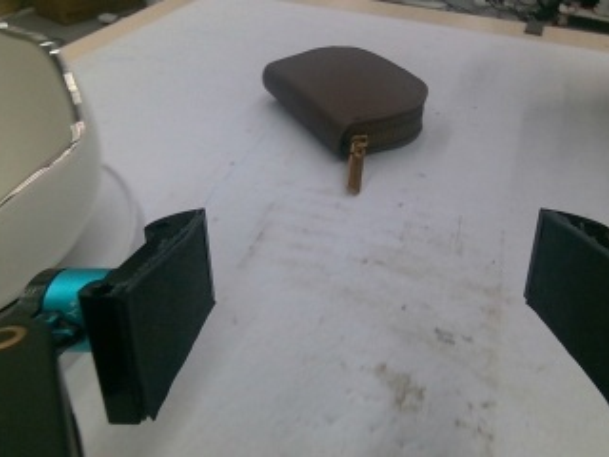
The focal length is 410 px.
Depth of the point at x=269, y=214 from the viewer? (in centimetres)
23.0 cm

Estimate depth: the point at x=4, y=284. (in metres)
0.144 m

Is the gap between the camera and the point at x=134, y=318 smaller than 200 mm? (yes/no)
Yes

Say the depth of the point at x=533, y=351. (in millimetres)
166 mm

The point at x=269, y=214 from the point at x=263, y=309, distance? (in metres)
0.063 m

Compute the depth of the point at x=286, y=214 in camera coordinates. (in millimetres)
230 mm

